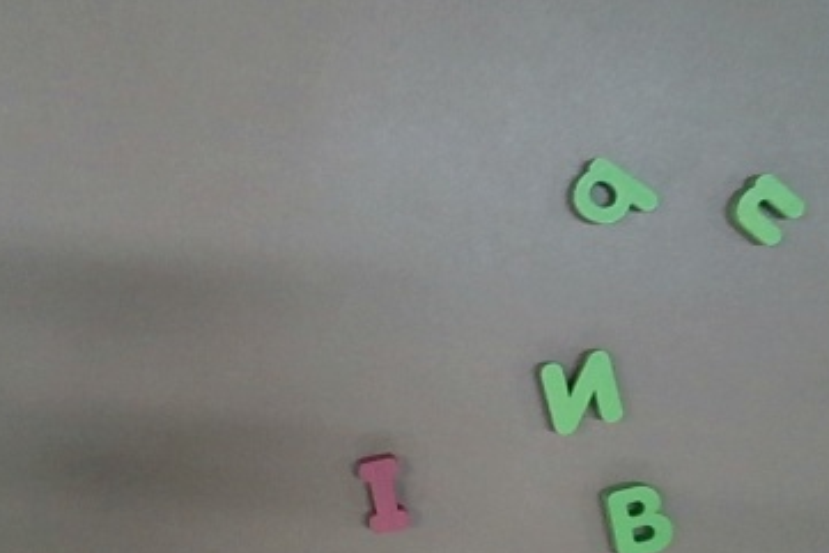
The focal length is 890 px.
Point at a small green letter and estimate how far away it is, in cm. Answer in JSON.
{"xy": [644, 531], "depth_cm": 38.6}
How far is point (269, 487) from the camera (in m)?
0.386
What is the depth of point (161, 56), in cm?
36.9
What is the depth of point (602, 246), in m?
0.375
